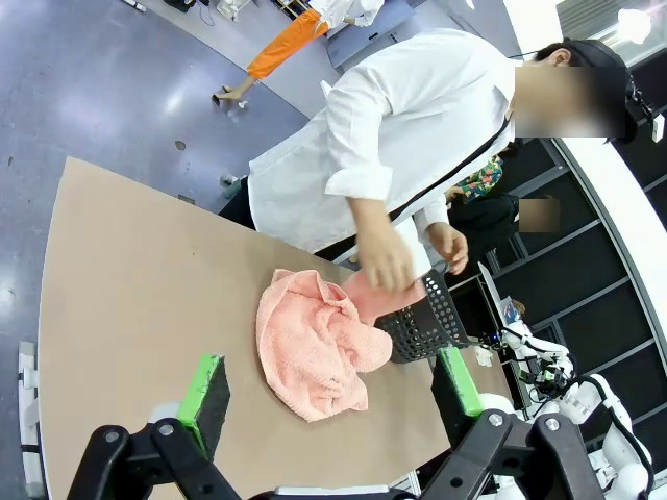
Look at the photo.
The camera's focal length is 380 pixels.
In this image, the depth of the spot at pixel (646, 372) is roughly two hundred ninety centimetres.
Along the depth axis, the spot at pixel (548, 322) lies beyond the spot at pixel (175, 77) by one hundred forty-six centimetres.
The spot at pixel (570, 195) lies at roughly three hundred seventy-six centimetres from the camera.
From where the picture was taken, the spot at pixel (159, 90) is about two hundred eleven centimetres away.
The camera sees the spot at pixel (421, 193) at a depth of eighty-six centimetres.
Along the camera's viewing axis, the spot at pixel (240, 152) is two hundred fifty-eight centimetres out.
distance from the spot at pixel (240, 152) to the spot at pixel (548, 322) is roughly three hundred sixty-seven centimetres
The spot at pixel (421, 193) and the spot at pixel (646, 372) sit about four hundred one centimetres from each other.
